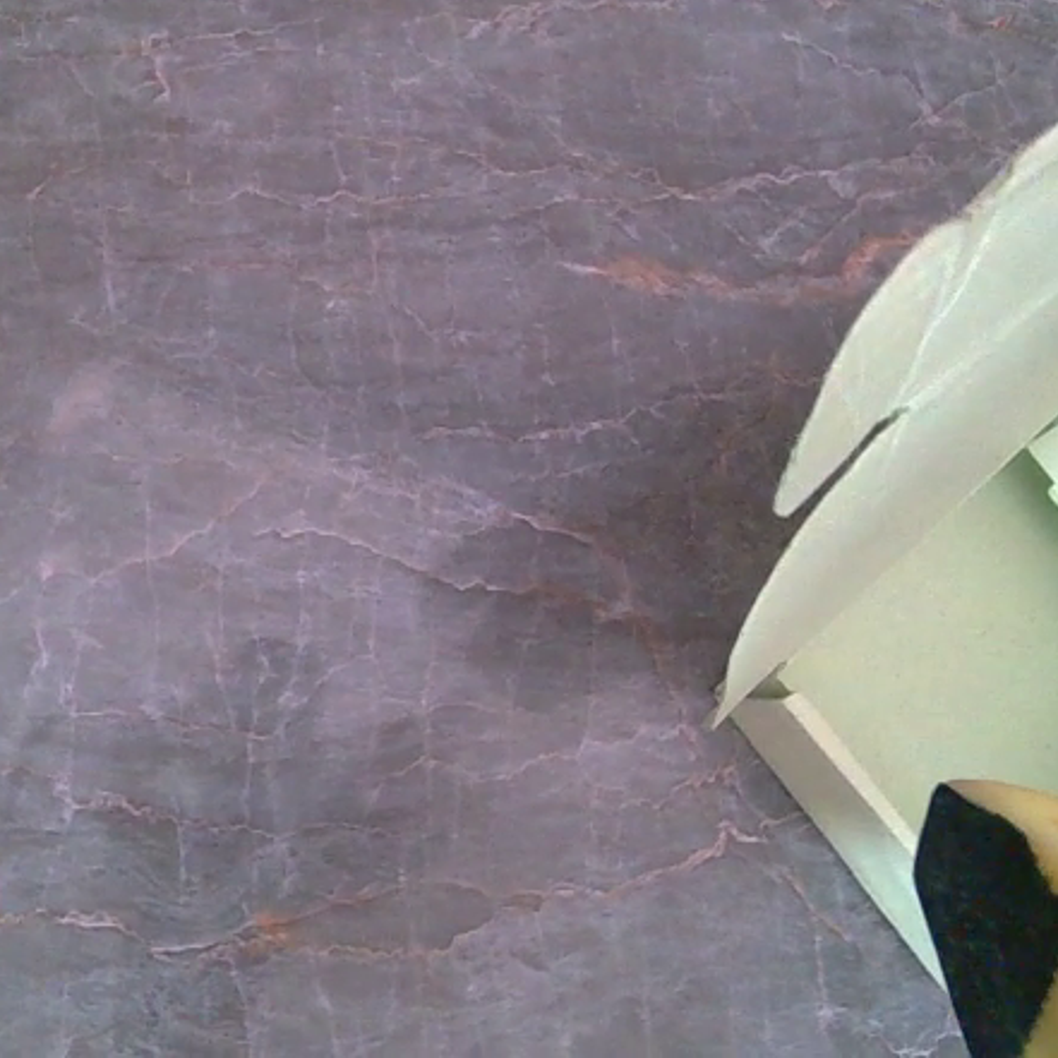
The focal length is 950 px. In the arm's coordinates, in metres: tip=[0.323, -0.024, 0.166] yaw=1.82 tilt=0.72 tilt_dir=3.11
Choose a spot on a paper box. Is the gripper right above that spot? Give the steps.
Paper box: pixel (989, 627)
Going straight down, the gripper lands at: (316, 758)
Error right in the image ~ 0.200 m
Error up in the image ~ 0.033 m
Image right, in the arm's axes = (cos(yaw), sin(yaw)) = (cos(1.82), sin(1.82)) = (-0.247, 0.969)
Image up, in the arm's axes = (-sin(yaw), cos(yaw)) = (-0.969, -0.247)
Move = error right * image right + error up * image up = 0.200 * (-0.247, 0.969) + 0.033 * (-0.969, -0.247) = (-0.081, 0.186) m
Target = tip + move = (0.323, -0.024) + (-0.081, 0.186) = (0.242, 0.162) m
Length of the move = sqrt((-0.081)**2 + 0.186**2) = 0.203 m
Lined up (within 0.02 m)? 0.203 >= 0.02, so no
